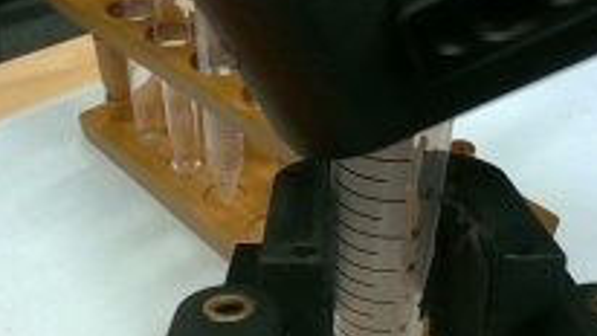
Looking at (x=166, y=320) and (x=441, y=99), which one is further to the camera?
(x=166, y=320)

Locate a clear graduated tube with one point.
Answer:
(378,276)

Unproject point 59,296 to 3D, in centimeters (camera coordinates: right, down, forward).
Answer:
(-9.9, 5.4, 26.3)

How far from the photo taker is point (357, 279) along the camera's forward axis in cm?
9.7

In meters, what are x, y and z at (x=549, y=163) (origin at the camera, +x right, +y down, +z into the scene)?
(0.134, -0.002, 0.331)

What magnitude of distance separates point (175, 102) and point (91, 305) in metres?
0.093

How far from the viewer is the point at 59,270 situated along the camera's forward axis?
10.78 inches

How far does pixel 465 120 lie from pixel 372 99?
0.309 meters

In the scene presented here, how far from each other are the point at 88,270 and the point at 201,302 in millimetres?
218

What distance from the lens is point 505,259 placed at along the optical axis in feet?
0.239

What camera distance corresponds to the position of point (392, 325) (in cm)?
10.2

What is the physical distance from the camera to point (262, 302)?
2.87 inches

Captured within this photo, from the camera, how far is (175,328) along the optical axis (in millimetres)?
69

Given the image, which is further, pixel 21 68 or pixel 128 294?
pixel 21 68

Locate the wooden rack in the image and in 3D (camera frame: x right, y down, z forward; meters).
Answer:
[178, 149], at (-0.056, -0.009, 0.298)

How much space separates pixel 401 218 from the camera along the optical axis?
0.090 metres

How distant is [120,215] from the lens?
301 millimetres

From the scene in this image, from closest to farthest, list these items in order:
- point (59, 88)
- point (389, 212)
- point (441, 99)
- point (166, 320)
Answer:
point (441, 99) → point (389, 212) → point (166, 320) → point (59, 88)

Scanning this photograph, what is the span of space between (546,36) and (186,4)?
219 mm
